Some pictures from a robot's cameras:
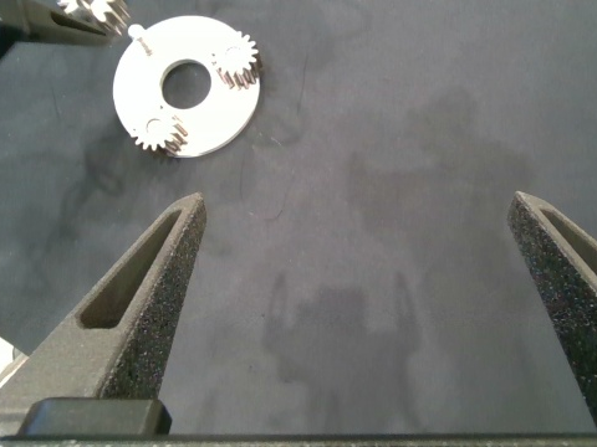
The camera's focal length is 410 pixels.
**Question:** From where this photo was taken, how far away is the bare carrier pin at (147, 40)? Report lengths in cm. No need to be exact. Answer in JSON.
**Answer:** {"answer_cm": 38}

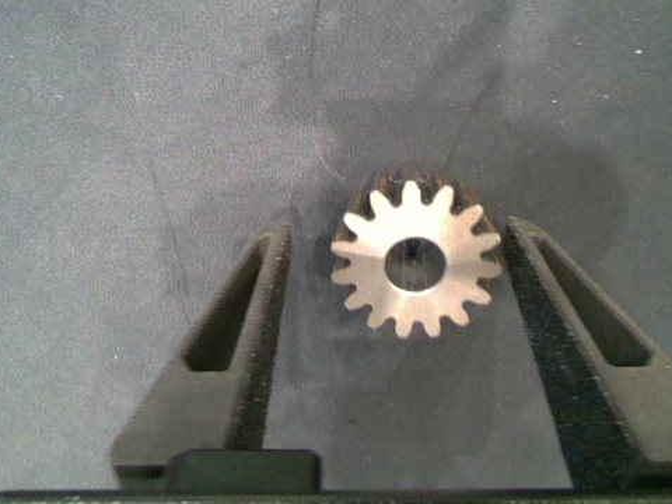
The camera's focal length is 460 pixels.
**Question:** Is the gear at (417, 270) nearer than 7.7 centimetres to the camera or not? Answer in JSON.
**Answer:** {"answer": false}

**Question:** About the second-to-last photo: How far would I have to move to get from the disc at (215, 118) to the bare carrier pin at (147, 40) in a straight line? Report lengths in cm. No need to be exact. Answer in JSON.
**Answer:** {"answer_cm": 10}

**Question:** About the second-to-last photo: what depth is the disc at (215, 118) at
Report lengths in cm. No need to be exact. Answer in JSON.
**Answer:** {"answer_cm": 37}

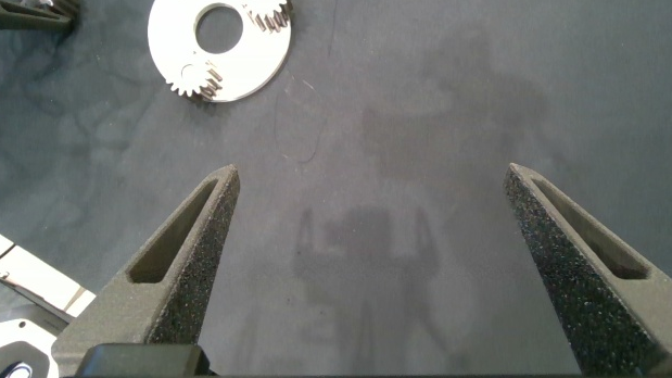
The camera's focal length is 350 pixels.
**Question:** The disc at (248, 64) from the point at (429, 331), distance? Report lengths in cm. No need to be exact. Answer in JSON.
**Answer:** {"answer_cm": 30}

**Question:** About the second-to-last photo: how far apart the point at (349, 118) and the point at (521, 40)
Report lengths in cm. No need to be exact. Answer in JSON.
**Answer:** {"answer_cm": 5}

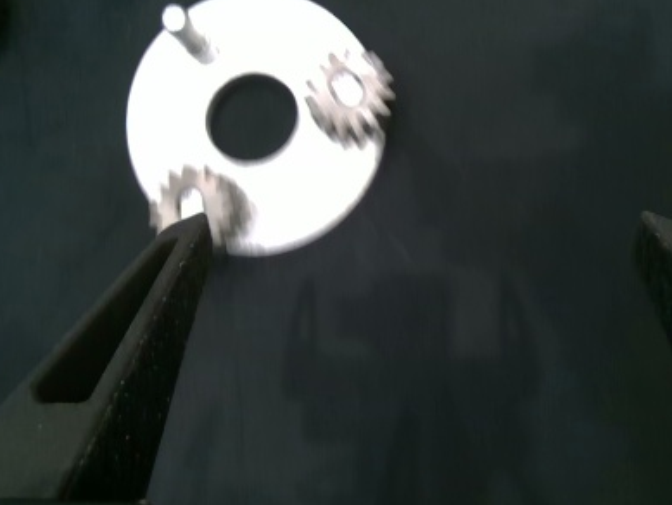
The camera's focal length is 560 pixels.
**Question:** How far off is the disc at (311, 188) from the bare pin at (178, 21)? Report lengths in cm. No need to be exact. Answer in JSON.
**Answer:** {"answer_cm": 10}

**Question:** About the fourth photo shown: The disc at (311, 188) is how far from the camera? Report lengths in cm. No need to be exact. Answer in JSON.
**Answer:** {"answer_cm": 29}

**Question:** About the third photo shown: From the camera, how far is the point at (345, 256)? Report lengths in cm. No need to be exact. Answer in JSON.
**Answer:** {"answer_cm": 32}

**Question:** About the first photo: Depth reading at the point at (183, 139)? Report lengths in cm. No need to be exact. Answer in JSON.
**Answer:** {"answer_cm": 37}

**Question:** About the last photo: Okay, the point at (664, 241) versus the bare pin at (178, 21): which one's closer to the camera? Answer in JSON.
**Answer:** {"answer": "point at (664, 241)"}

